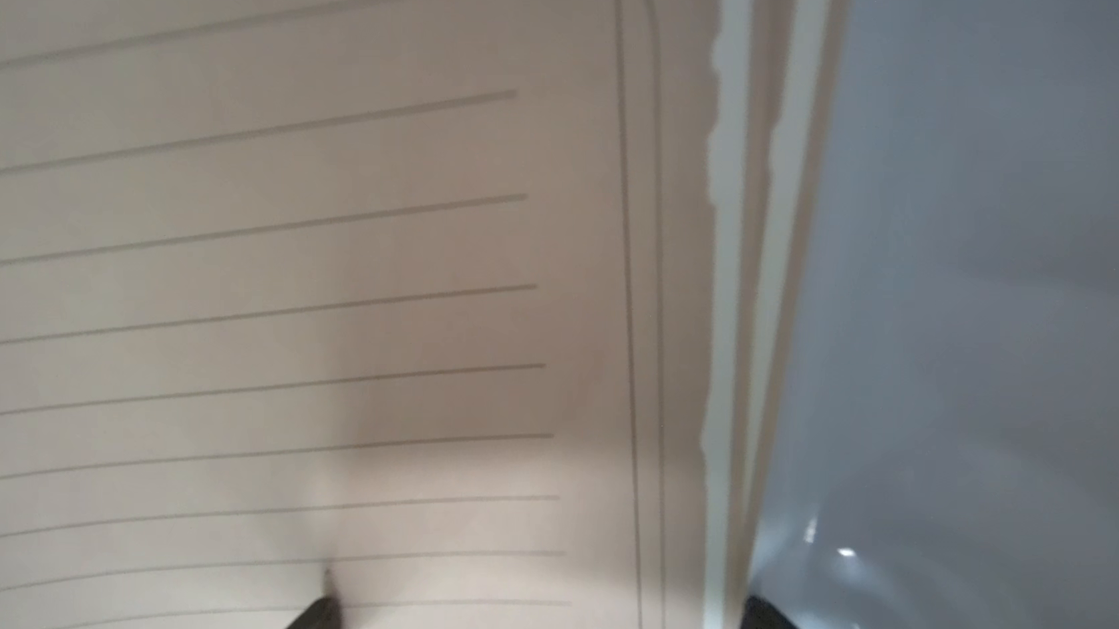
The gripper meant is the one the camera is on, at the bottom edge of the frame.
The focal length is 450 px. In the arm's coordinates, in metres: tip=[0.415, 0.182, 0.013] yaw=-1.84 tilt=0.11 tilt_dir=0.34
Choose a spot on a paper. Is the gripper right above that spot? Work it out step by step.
Paper: pixel (312, 234)
Where the gripper would land: (539, 618)
Gap right in the picture ~ -0.034 m
Gap up in the picture ~ 0.074 m
Picture right, in the arm's axes = (cos(yaw), sin(yaw)) = (cos(-1.84), sin(-1.84)) = (-0.266, -0.964)
Picture up, in the arm's axes = (-sin(yaw), cos(yaw)) = (0.964, -0.266)
Move = gap right * picture right + gap up * picture up = -0.034 * (-0.266, -0.964) + 0.074 * (0.964, -0.266) = (0.080, 0.013) m
Goal = tip + move = (0.415, 0.182) + (0.080, 0.013) = (0.495, 0.195) m
Length of the move = sqrt(0.080**2 + 0.013**2) = 0.081 m
Lined up (within 0.02 m)? 0.081 >= 0.02, so no
